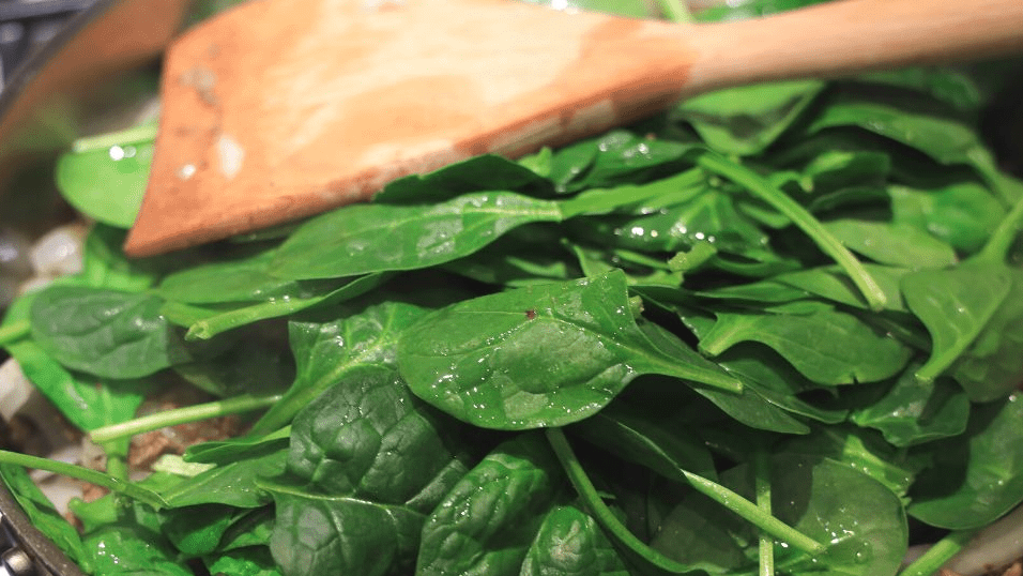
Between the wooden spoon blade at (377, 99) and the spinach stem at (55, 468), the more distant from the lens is the wooden spoon blade.
